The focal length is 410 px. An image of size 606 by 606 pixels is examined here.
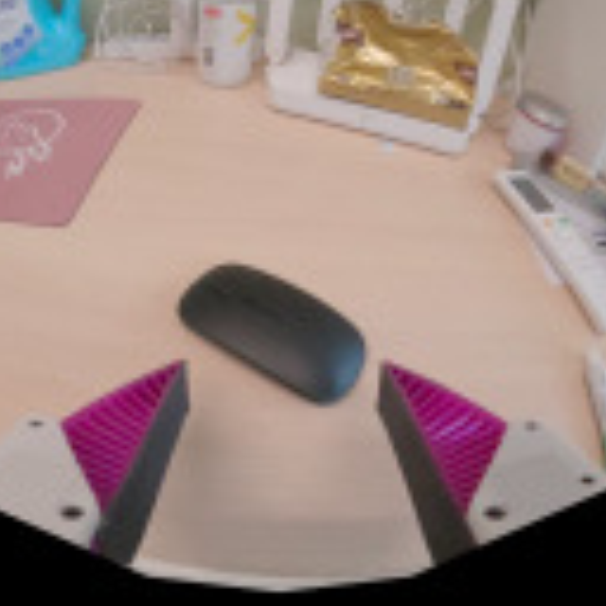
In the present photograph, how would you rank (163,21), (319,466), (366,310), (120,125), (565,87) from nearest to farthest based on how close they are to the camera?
1. (319,466)
2. (366,310)
3. (120,125)
4. (565,87)
5. (163,21)

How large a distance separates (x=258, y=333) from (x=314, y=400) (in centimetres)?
4.7

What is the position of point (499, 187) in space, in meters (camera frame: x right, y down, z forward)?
(0.193, -0.104, 0.360)

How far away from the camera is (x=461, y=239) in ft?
1.062

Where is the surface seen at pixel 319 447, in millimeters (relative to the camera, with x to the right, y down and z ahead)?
(9, 78, 212)

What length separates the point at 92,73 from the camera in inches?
17.06

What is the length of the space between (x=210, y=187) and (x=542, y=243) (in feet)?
0.960

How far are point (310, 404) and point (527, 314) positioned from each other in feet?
0.591

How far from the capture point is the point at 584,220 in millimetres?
361

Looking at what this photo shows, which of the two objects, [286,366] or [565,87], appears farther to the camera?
[565,87]

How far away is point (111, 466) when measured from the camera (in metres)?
0.094

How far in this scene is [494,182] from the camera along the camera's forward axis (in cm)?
36.7

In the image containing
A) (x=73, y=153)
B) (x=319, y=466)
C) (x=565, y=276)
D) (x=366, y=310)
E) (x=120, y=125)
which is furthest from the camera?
(x=120, y=125)

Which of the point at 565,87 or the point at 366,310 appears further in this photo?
the point at 565,87

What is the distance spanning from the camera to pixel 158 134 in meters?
0.360

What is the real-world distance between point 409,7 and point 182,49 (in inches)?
12.59

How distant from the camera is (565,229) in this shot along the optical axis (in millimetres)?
321

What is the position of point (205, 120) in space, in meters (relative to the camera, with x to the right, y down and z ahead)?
(-0.099, -0.182, 0.383)

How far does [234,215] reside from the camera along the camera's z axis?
1.004 feet

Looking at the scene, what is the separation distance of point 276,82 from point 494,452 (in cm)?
40.2

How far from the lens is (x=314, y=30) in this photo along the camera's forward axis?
0.482 meters

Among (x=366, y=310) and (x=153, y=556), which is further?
(x=366, y=310)

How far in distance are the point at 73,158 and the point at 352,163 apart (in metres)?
0.263
